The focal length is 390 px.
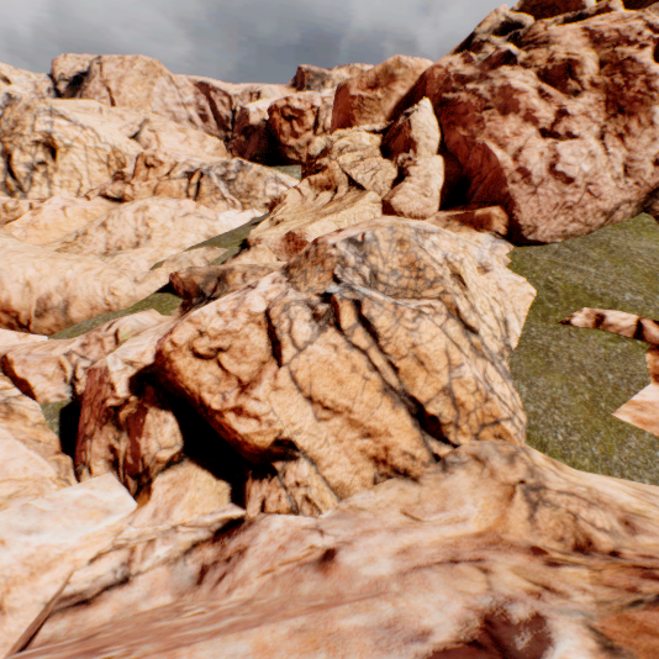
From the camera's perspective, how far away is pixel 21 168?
1450 inches

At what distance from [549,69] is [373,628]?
13596mm

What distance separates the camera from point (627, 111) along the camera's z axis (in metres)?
9.38

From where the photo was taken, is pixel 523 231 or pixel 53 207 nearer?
pixel 523 231

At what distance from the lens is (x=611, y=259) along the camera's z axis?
8.73m

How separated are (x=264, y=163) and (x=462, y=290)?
73643mm

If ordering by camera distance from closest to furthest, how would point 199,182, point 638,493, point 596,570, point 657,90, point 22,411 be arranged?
point 596,570
point 638,493
point 22,411
point 657,90
point 199,182

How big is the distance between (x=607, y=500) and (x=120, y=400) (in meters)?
7.26

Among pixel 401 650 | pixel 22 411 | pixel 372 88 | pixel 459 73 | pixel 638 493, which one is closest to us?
pixel 401 650

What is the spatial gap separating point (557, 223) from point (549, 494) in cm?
704

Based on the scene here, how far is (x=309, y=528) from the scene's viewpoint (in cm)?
504

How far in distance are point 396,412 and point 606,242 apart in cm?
711

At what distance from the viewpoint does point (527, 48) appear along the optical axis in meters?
12.2

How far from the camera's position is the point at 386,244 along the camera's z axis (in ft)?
22.9

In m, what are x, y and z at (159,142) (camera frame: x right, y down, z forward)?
(-25.01, -27.73, 57.55)

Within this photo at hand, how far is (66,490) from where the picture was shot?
19.7ft

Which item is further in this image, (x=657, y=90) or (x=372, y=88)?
(x=372, y=88)

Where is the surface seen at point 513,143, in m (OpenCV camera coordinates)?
(4.91, -4.95, 10.06)

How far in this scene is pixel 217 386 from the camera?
622 centimetres

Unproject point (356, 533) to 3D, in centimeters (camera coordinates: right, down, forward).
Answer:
(32, 239, 479)

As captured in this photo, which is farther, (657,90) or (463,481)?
(657,90)

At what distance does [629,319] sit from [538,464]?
3.95 meters

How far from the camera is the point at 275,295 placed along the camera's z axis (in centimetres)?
668
